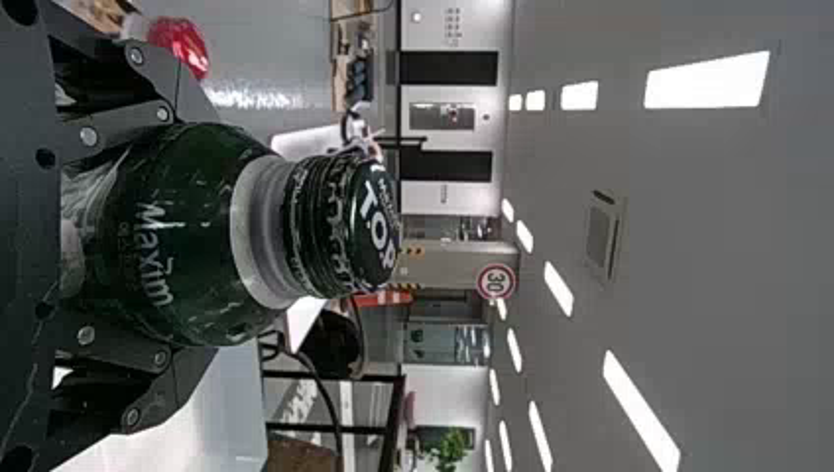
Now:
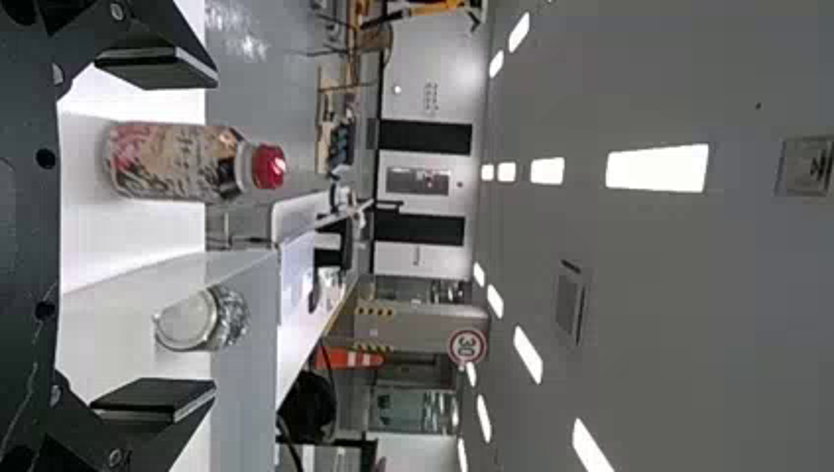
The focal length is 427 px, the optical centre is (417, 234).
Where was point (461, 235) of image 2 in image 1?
[488, 170]
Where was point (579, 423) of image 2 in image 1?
[610, 355]
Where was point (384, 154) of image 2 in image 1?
[406, 89]
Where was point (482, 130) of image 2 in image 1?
[509, 58]
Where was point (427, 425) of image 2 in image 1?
[460, 357]
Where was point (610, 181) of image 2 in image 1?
[650, 102]
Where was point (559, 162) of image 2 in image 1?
[593, 85]
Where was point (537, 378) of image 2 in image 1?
[568, 312]
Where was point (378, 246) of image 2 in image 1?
[404, 185]
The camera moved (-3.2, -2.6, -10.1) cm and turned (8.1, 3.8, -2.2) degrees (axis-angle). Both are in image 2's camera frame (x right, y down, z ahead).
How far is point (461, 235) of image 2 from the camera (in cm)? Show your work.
Match in image 1: (488, 170)
Lens distortion: small
Without the rotation = (488, 170) rotated by (-8.1, -3.8, 2.2) degrees = (460, 233)
Shift in y = 233 - 235 = -2 px, too small to triangulate
Depth by eye ≈ 975.6 cm
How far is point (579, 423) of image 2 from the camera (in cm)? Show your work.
Match in image 1: (610, 355)
Lens distortion: small
Without the rotation = (610, 355) rotated by (-8.1, -3.8, 2.2) degrees = (580, 426)
Shift in y = 426 - 423 = 3 px, too small to triangulate
Depth by eye ≈ 392.9 cm
